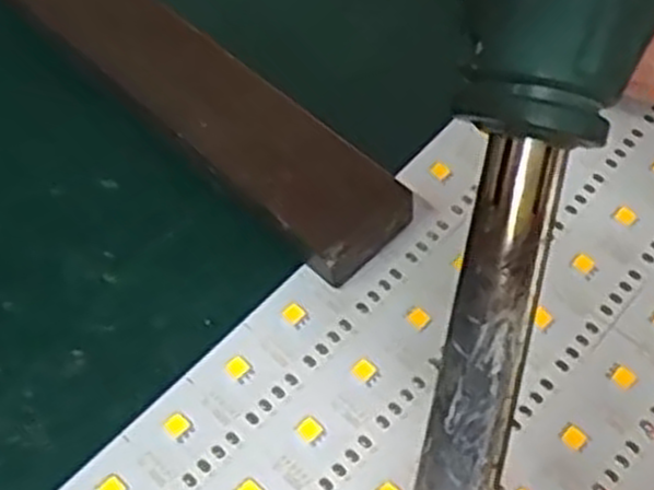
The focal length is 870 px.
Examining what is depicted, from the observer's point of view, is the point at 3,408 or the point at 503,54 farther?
the point at 3,408

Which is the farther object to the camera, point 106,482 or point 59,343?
point 59,343

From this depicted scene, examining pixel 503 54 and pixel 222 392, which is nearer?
pixel 503 54

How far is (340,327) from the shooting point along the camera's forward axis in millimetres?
220

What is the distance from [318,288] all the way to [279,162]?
0.034 metres

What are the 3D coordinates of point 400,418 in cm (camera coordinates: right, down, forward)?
(1.7, 4.1, 20.6)

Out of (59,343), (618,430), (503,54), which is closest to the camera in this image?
(503,54)

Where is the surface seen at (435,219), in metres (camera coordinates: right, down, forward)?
(0.029, -0.007, 0.234)

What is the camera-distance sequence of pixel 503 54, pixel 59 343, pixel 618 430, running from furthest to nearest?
pixel 59 343
pixel 618 430
pixel 503 54

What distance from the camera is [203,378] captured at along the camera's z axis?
8.48 inches

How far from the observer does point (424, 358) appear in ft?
0.702

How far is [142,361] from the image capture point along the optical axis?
22.0cm

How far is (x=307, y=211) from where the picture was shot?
220 millimetres

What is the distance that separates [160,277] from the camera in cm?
23.0

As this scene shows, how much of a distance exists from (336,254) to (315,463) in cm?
4.9

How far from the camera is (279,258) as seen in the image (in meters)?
0.230

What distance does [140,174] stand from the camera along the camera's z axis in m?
0.245

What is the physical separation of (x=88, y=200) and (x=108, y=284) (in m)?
0.029

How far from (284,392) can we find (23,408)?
0.203ft

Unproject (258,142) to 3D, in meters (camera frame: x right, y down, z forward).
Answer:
(-0.018, -0.027, 0.233)

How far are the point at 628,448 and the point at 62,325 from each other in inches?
5.57

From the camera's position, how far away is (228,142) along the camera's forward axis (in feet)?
0.773

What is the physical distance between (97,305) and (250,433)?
0.055 metres
